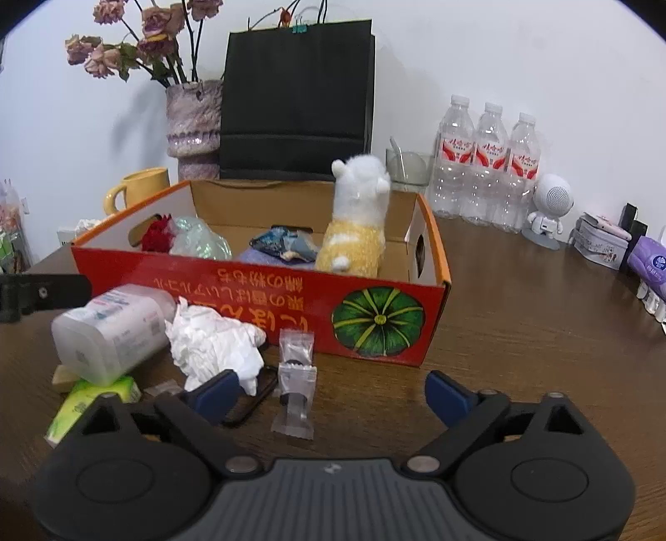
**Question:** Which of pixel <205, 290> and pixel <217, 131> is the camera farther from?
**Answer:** pixel <217, 131>

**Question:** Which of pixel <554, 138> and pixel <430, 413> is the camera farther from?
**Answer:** pixel <554, 138>

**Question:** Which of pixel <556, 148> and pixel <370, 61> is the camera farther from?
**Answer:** pixel <556, 148>

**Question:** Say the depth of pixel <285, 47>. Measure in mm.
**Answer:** 372

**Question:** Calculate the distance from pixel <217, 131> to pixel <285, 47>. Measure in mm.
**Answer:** 209

